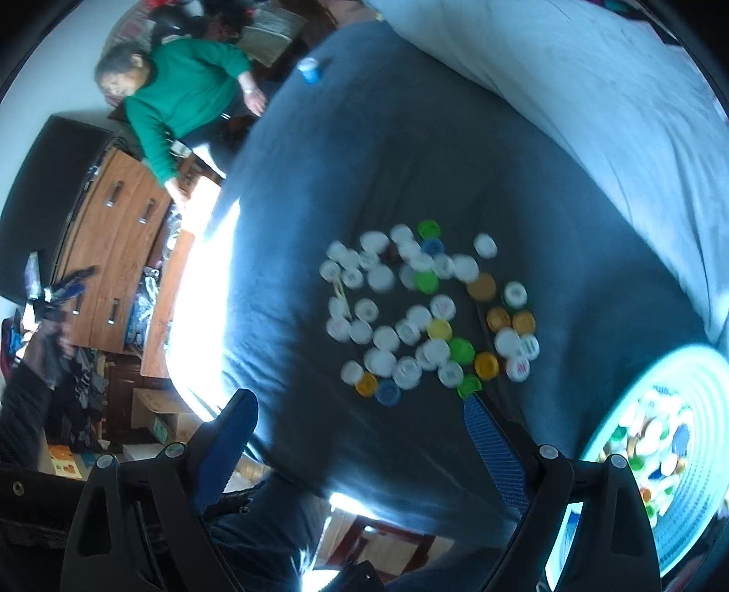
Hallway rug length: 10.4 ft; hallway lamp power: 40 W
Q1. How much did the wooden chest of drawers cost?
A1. Can't tell from the photo

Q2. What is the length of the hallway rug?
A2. 10.4 ft

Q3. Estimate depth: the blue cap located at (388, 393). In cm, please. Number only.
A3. 36.2

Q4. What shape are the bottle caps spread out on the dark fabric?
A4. The bottle caps are round.

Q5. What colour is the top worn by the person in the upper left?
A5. Green

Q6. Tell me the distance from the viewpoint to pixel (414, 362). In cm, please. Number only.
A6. 34.9

